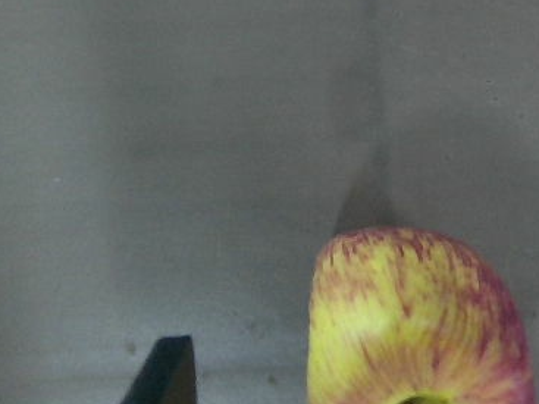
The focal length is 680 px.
The straight-line distance between the gripper tips and the apple is 0.014 m.
